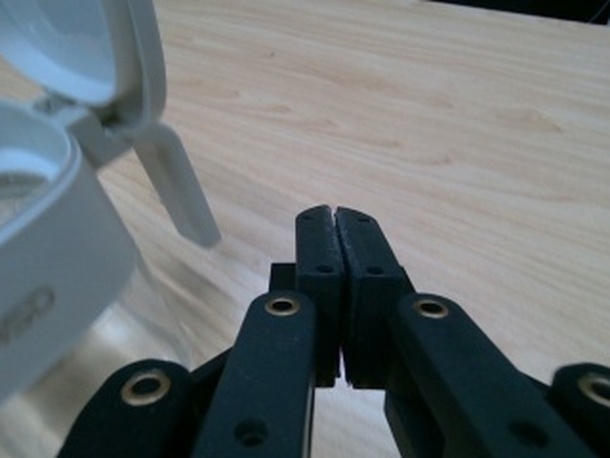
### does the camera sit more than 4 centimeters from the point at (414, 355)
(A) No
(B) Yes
B

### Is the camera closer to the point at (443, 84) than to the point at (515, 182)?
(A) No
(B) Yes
A

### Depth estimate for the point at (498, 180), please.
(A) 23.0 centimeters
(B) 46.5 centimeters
A

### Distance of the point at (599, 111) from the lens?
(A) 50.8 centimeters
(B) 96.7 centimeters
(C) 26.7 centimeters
C

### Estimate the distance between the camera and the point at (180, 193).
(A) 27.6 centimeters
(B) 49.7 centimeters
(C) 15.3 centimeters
C

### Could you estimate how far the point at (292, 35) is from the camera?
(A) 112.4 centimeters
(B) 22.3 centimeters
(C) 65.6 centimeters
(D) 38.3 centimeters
D

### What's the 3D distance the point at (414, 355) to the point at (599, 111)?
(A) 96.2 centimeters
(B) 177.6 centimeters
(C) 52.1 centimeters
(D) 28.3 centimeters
D

